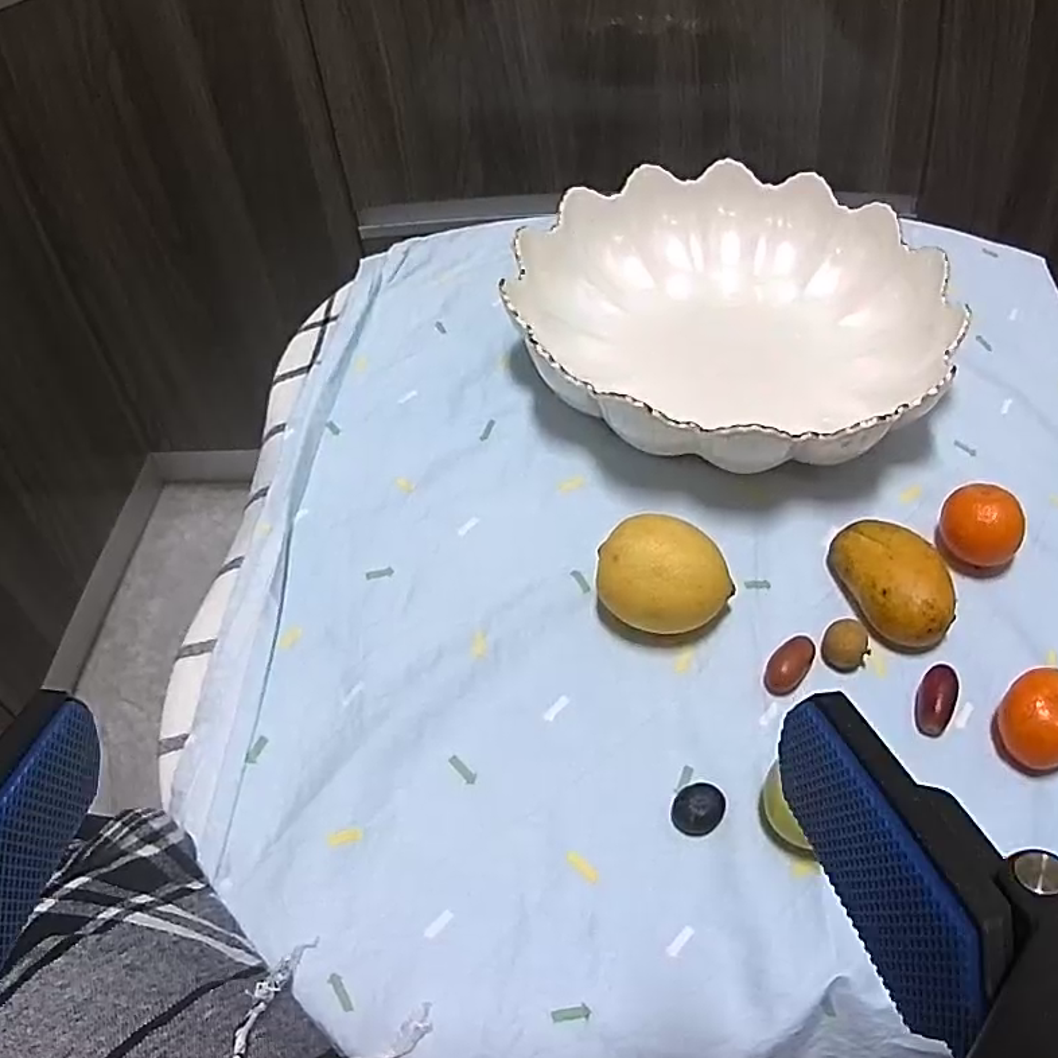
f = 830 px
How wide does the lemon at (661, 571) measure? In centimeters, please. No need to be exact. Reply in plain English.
The span of the lemon at (661, 571) from edge to edge is 6 centimeters.
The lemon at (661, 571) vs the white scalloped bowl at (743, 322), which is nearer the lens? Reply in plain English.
Between the white scalloped bowl at (743, 322) and the lemon at (661, 571), the nearer to the camera turns out to be the lemon.
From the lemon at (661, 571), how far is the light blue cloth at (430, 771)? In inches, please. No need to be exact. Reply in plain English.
In the real scene, the lemon at (661, 571) and the light blue cloth at (430, 771) are separated by 5 inches, point to point.
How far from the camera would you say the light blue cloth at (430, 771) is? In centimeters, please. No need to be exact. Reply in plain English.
The z-distance from the camera to the light blue cloth at (430, 771) is 34 centimeters.
